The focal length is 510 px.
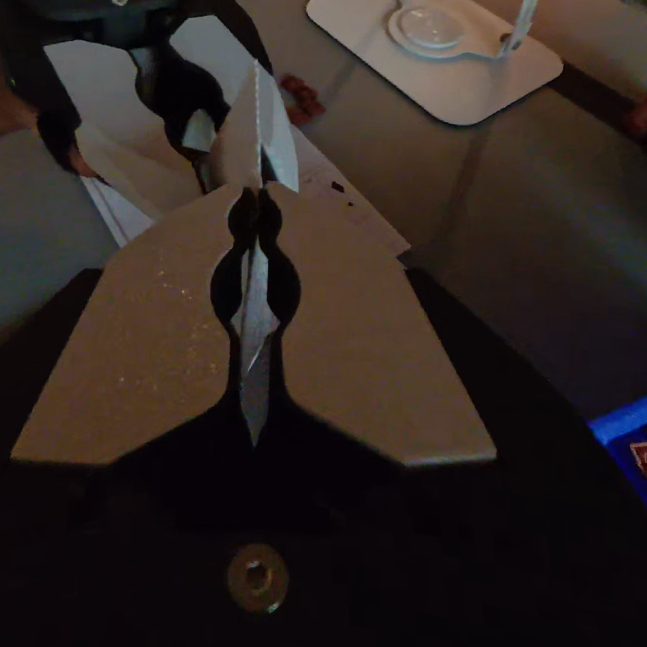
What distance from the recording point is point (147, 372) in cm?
7.5

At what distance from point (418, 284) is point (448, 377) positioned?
0.82 inches

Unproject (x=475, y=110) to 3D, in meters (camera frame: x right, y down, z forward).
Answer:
(0.134, -0.190, 0.443)

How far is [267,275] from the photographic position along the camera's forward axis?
5.32 inches

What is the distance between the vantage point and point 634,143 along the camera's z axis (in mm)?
453

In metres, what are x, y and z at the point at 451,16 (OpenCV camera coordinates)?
(0.131, -0.312, 0.487)

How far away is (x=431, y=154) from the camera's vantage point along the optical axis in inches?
16.46

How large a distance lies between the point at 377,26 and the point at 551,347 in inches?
13.75

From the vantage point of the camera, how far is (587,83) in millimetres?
484

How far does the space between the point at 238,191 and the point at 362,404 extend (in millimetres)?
60

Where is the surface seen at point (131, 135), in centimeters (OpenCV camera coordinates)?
(-6.0, -5.9, 14.6)

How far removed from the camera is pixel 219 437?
0.244 feet

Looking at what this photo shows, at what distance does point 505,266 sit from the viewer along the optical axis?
14.90 inches

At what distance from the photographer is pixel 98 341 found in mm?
78

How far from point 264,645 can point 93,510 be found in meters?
0.024

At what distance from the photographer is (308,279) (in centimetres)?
9.3
